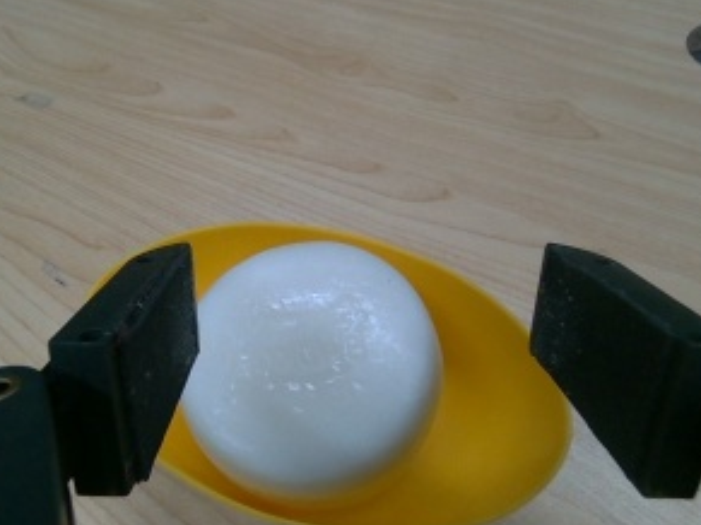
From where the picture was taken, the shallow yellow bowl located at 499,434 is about 13.0 centimeters away.
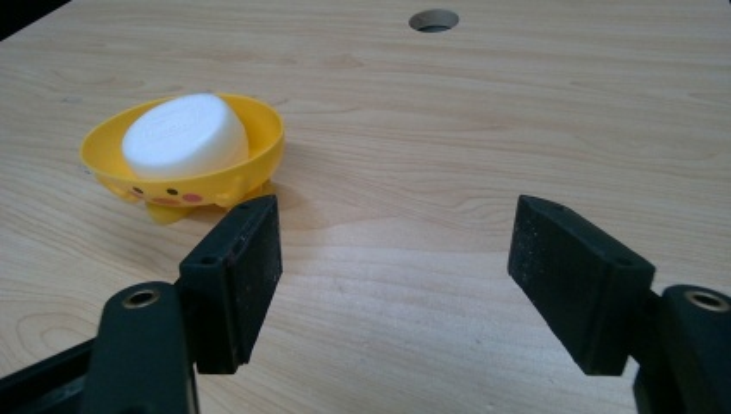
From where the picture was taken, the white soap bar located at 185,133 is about 20.3 centimeters away.
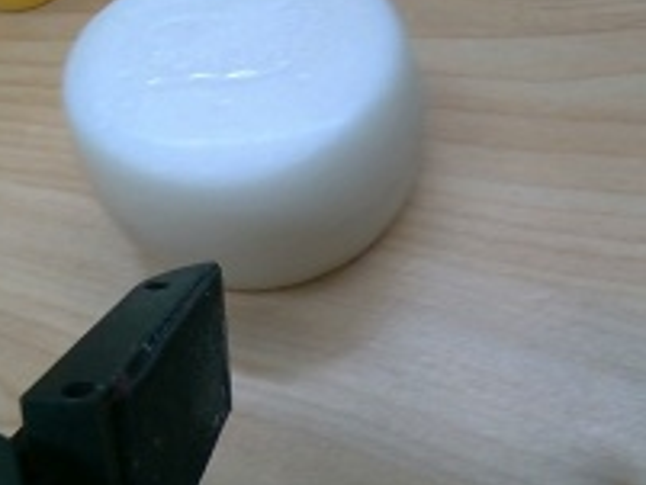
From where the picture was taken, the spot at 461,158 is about 15.5 centimeters away.
